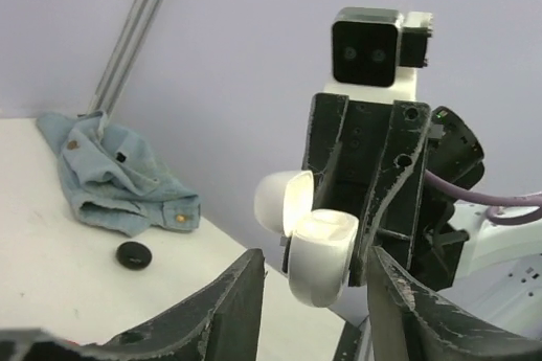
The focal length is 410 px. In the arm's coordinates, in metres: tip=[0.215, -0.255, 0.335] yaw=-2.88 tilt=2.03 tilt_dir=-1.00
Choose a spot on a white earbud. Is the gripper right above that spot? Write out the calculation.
White earbud: pixel (324, 234)
Where the gripper would land: (313, 256)
Gap right in the image ~ -0.003 m
Gap up in the image ~ -0.007 m, after correcting for the viewing angle (in raw pixels, the point is above the landing spot)
Image right, in the arm's axes = (cos(yaw), sin(yaw)) = (cos(-2.88), sin(-2.88)) = (-0.966, -0.259)
Image up, in the arm's axes = (-sin(yaw), cos(yaw)) = (0.259, -0.966)
Move = gap right * image right + gap up * image up = -0.003 * (-0.966, -0.259) + (-0.007) * (0.259, -0.966) = (0.001, 0.008) m
New position = tip + move = (0.215, -0.255) + (0.001, 0.008) = (0.216, -0.247) m
Length of the move = sqrt(0.001**2 + 0.008**2) = 0.008 m
Lined up (within 0.02 m)? 0.008 < 0.02, so yes
